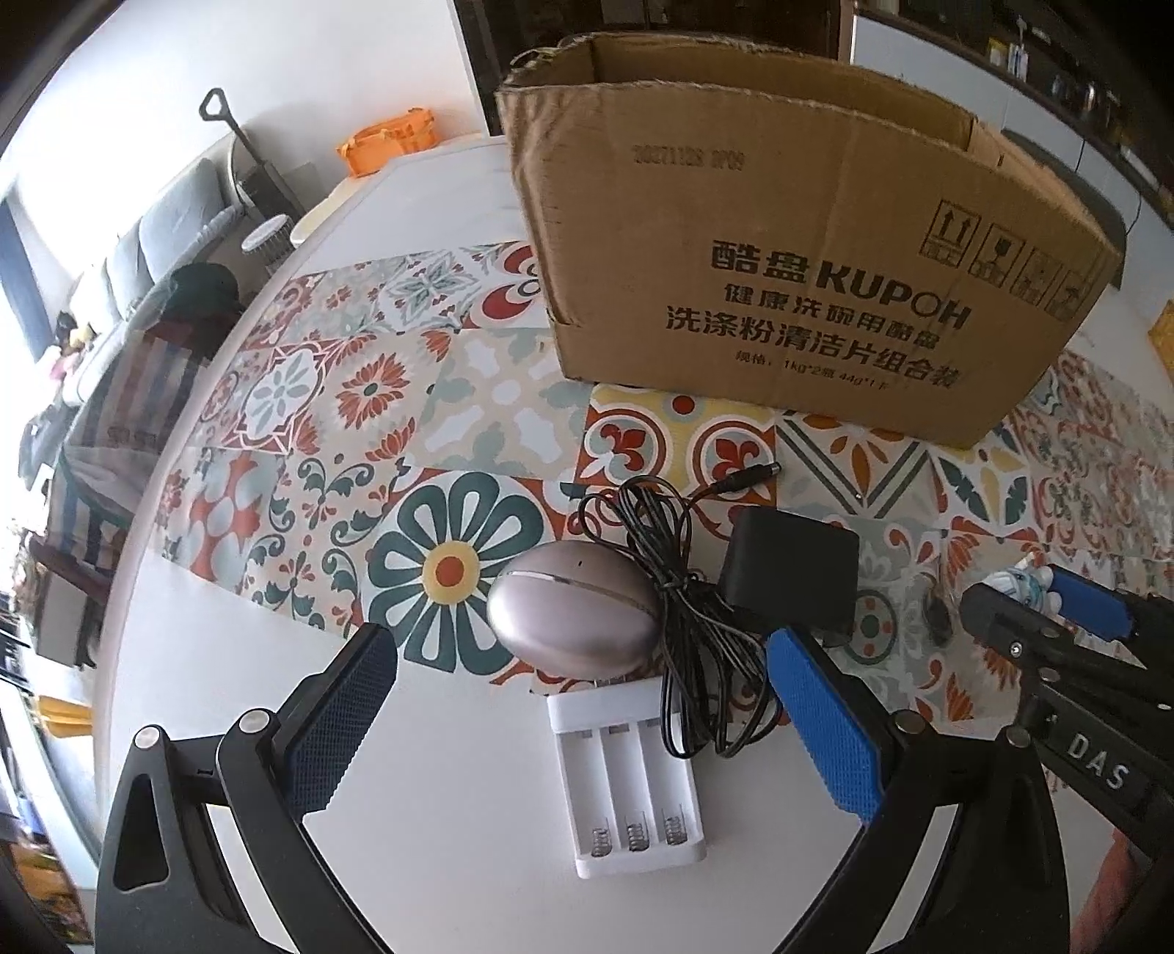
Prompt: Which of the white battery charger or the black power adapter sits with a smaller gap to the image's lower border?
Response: the white battery charger

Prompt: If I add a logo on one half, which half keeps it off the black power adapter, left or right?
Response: left

